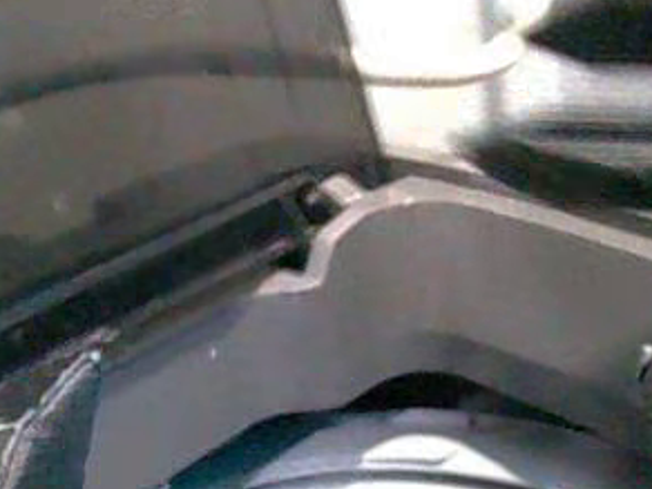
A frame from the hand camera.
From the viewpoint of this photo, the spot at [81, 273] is 36.3 cm away.
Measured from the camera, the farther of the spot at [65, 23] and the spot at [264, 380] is the spot at [264, 380].
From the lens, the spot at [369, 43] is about 42.4 cm away.
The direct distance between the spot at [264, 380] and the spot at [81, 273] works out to 10.1 cm.
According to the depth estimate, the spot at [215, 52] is 37.9 cm from the camera.
